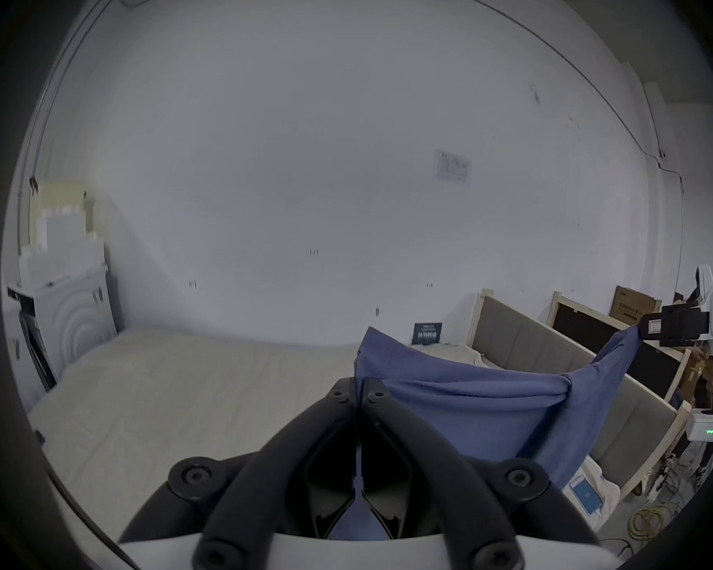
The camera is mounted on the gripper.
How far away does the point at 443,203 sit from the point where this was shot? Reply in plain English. About 110.3 centimetres from the camera.
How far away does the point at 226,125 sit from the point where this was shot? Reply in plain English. About 84.6 centimetres from the camera.
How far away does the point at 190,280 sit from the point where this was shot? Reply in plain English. About 101.8 centimetres from the camera.
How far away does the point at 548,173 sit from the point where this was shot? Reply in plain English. About 112.6 centimetres from the camera.
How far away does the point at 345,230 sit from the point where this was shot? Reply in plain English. About 107.4 centimetres from the camera.
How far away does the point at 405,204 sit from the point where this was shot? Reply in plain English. About 108.0 centimetres from the camera.
